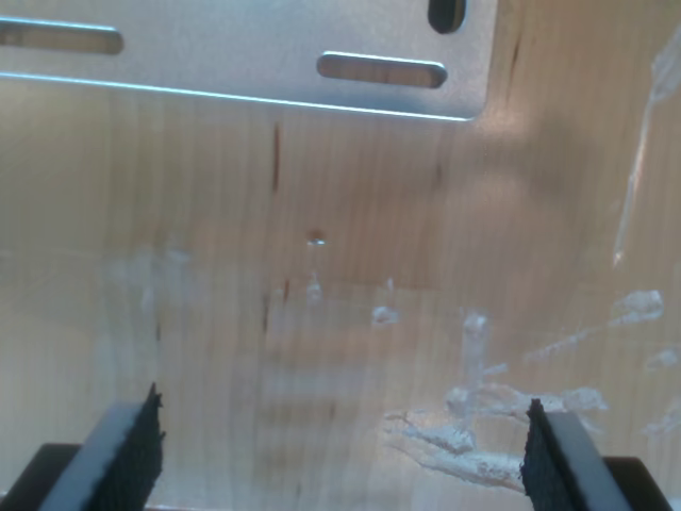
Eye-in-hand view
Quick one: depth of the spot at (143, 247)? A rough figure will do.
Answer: 0.17 metres
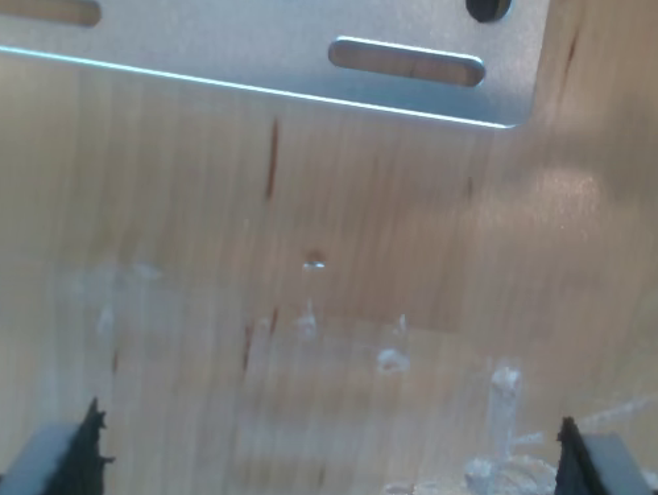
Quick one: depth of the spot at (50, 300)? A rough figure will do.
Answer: 0.17 metres
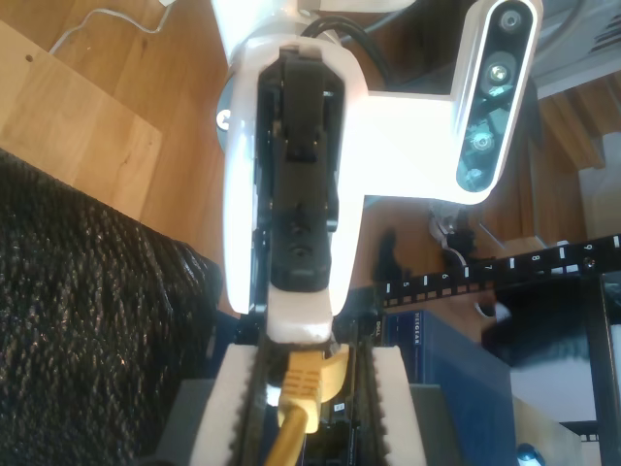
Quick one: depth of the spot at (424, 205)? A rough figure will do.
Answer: 2.95 metres
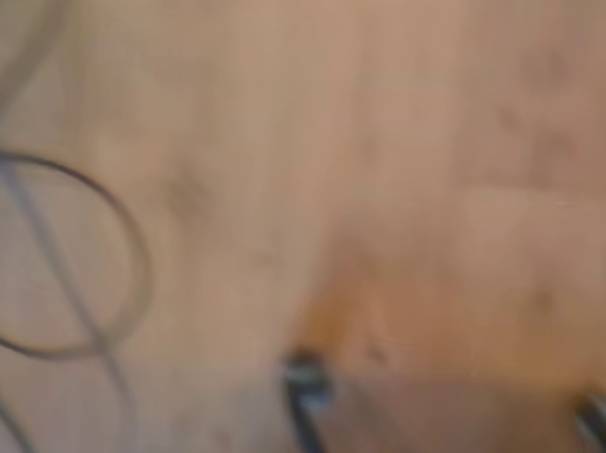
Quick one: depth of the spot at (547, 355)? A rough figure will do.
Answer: 0.44 metres
